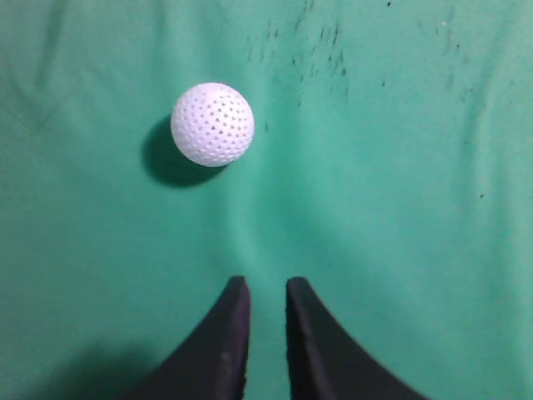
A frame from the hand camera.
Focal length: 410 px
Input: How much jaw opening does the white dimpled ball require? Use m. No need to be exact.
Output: 0.04
